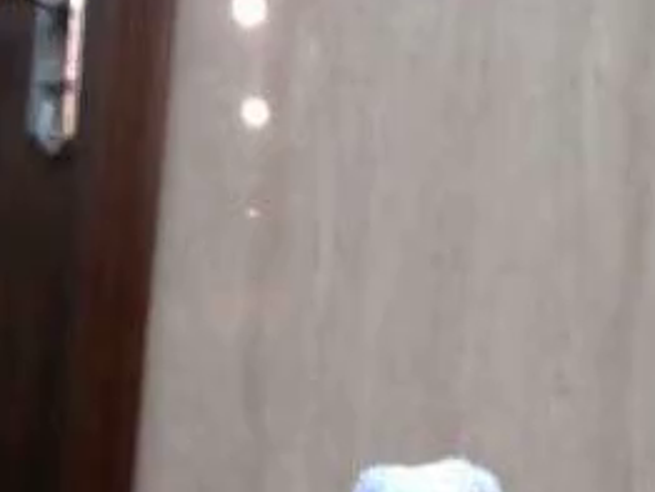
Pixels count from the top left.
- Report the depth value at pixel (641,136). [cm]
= 73.6
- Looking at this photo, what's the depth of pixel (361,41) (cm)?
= 72.8
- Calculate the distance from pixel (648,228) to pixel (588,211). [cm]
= 5.8
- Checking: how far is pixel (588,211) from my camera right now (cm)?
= 72.4
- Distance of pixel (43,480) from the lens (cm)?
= 74.8
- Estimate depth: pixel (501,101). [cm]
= 73.1
